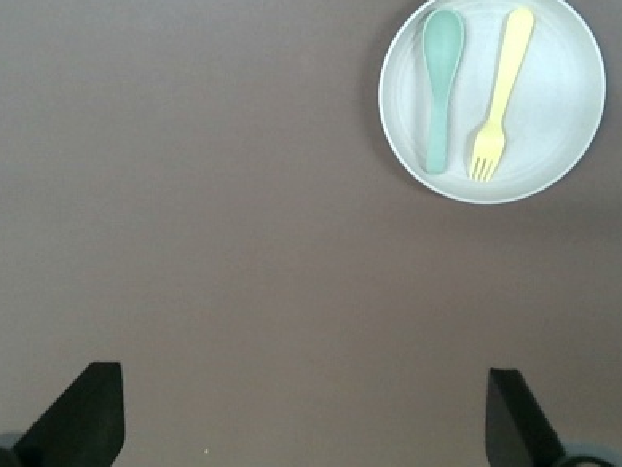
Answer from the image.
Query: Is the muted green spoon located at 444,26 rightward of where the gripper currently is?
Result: Yes.
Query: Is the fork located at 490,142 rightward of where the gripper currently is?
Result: Yes.
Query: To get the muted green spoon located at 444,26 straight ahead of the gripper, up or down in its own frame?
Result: up
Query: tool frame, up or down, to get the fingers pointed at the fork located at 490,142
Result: up
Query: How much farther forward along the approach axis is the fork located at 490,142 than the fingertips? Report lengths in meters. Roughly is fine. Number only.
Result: 0.41
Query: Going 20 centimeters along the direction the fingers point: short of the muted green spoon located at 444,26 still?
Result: Yes.
